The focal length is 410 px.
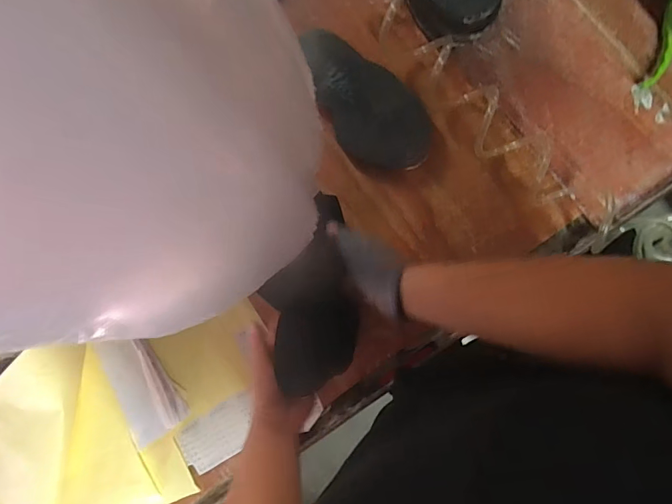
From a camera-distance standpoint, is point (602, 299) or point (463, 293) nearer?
point (602, 299)

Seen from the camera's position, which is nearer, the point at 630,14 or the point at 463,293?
the point at 463,293

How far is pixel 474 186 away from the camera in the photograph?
507 mm

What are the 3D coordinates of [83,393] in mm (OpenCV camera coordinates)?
(-354, 199, 580)

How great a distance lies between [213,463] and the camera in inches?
22.85

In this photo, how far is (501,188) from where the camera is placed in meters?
0.50

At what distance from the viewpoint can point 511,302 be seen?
0.31 metres

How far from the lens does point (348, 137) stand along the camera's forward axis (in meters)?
0.51

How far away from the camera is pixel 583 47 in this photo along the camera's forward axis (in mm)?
474

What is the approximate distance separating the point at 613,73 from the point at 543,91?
0.07 metres

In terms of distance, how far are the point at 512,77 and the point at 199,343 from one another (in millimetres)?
522

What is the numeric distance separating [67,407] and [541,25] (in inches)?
29.96

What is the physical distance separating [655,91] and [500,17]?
0.19 m

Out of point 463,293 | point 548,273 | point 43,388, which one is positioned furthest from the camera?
point 43,388

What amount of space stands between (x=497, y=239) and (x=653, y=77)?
0.24 m

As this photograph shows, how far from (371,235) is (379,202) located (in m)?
0.04

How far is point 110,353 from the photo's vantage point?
57.8 centimetres

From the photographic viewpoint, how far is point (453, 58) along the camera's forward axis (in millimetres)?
494

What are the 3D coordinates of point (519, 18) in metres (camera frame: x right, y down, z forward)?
(0.215, -0.274, 0.485)

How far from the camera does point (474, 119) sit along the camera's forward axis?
49.5cm

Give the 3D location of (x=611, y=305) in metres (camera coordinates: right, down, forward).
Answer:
(0.171, 0.033, 0.257)

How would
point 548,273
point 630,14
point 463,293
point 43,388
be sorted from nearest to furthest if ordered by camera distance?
1. point 548,273
2. point 463,293
3. point 630,14
4. point 43,388

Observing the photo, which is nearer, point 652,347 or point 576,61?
point 652,347
